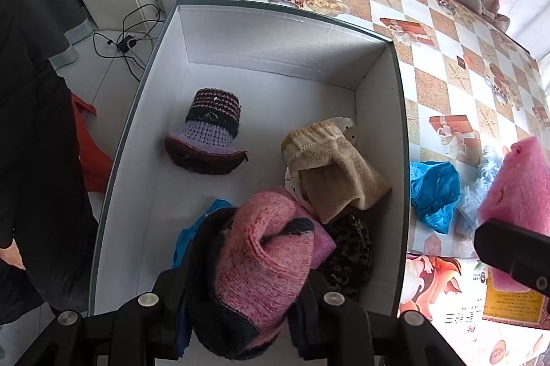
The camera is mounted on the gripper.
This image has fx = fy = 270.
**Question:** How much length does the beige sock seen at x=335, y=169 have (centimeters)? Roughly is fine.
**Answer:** 7 cm

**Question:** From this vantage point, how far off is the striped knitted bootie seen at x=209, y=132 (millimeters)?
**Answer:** 225 mm

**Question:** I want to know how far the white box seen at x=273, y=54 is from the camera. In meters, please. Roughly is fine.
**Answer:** 0.26 m

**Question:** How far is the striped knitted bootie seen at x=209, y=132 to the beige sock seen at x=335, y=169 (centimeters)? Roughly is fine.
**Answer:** 11 cm

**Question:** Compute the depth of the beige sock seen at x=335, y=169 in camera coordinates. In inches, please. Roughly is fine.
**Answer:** 7 in

